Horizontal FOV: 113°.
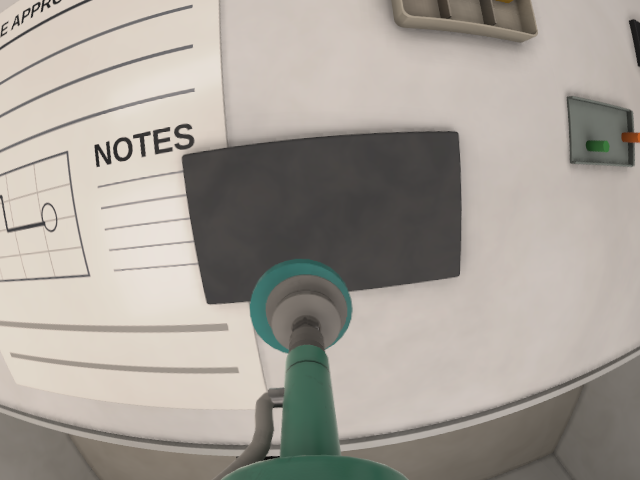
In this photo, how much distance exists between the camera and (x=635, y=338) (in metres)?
0.444

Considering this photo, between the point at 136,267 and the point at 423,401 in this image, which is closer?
the point at 136,267

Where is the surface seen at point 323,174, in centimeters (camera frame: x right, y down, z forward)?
(0.4, -6.6, 32.2)

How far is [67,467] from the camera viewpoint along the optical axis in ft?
4.156

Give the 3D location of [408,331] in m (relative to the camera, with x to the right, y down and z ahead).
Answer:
(0.112, 0.116, 0.389)

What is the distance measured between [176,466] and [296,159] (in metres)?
2.000

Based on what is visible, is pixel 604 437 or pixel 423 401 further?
pixel 604 437

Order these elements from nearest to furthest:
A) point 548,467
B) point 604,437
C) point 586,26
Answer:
point 586,26 → point 604,437 → point 548,467

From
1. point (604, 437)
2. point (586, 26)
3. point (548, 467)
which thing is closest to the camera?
point (586, 26)

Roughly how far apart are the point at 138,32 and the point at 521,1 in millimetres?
469

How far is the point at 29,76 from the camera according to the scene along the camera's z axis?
274 millimetres

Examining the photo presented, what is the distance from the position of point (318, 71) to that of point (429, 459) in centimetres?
200.3

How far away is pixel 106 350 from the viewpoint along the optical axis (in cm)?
37.6

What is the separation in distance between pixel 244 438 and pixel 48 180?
18.36 inches

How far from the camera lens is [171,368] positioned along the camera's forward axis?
1.264 ft

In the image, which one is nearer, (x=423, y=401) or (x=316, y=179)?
(x=316, y=179)

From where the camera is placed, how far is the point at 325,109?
1.050 ft

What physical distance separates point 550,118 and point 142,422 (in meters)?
0.755

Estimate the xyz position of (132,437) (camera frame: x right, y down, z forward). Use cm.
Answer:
(-32.5, 34.2, 42.1)

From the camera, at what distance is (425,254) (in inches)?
13.76

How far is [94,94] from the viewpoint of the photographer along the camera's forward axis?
294 mm

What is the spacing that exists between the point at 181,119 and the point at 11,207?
1.019 feet

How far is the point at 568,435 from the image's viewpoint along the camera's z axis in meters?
1.544
